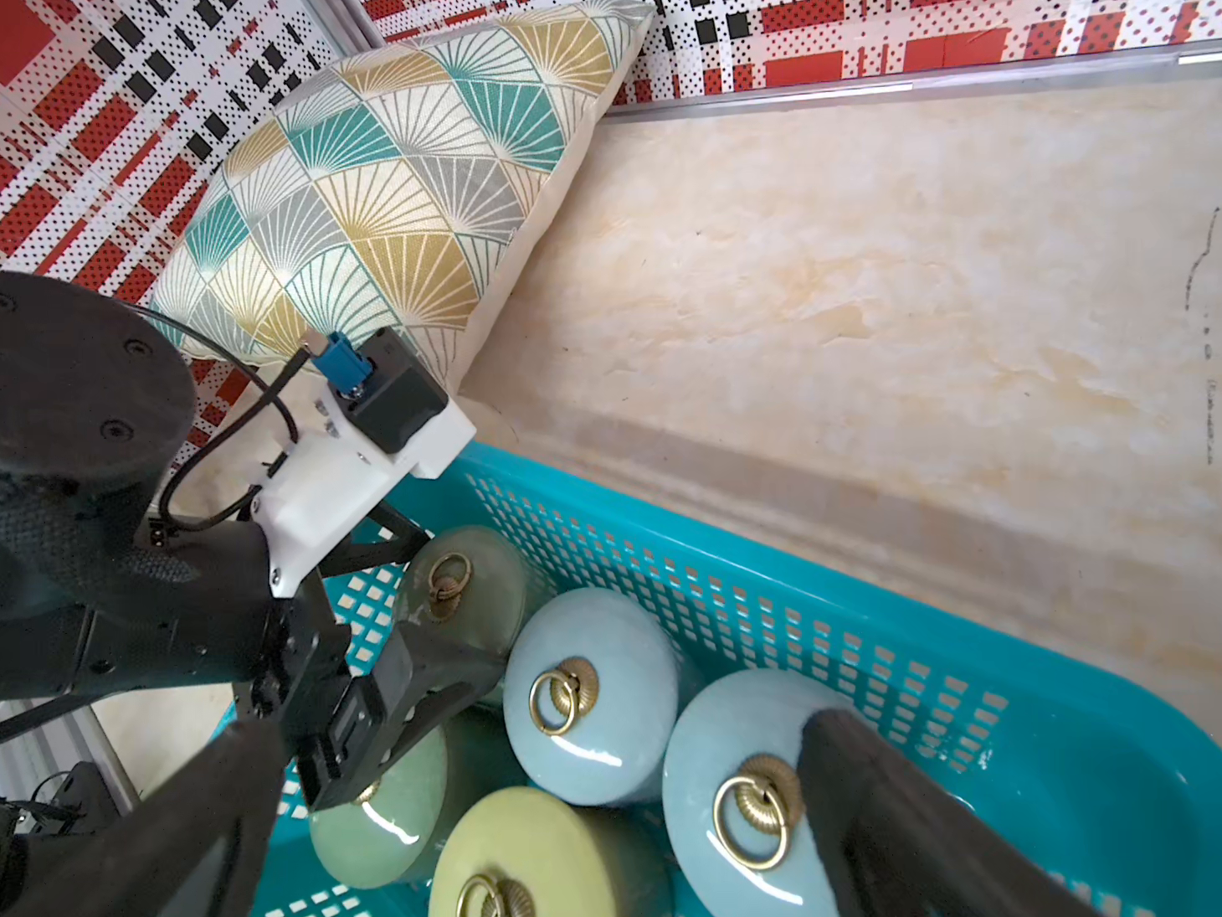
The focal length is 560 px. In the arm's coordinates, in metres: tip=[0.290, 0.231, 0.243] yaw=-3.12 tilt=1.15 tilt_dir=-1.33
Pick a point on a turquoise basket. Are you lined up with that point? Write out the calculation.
Turquoise basket: pixel (1095, 776)
Going straight down, the gripper lands at: (707, 827)
Offset right in the image ≈ 0.115 m
Offset up in the image ≈ 0.011 m
Image right, in the arm's axes = (cos(yaw), sin(yaw)) = (cos(-3.12), sin(-3.12)) = (-1.000, -0.022)
Image up, in the arm's axes = (-sin(yaw), cos(yaw)) = (0.022, -1.000)
Move = offset right × image right + offset up × image up = 0.115 × (-1.000, -0.022) + 0.011 × (0.022, -1.000) = (-0.115, -0.014) m
Target = tip + move = (0.290, 0.231) + (-0.115, -0.014) = (0.175, 0.217) m
Distance to move = √((-0.115)² + (-0.014)²) = 0.116 m
Lined up (within 0.02 m)? 0.116 ≥ 0.02, so no
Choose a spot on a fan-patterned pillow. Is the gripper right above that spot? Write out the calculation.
Fan-patterned pillow: pixel (375, 211)
Going straight down, the gripper lands at: (707, 827)
Offset right in the image ≈ -0.166 m
Offset up in the image ≈ 0.356 m
Image right, in the arm's axes = (cos(yaw), sin(yaw)) = (cos(-3.12), sin(-3.12)) = (-1.000, -0.022)
Image up, in the arm's axes = (-sin(yaw), cos(yaw)) = (0.022, -1.000)
Move = offset right × image right + offset up × image up = -0.166 × (-1.000, -0.022) + 0.356 × (0.022, -1.000) = (0.174, -0.352) m
Target = tip + move = (0.290, 0.231) + (0.174, -0.352) = (0.464, -0.121) m
Distance to move = √(0.174² + (-0.352)²) = 0.393 m
Lined up (within 0.02 m)? 0.393 ≥ 0.02, so no
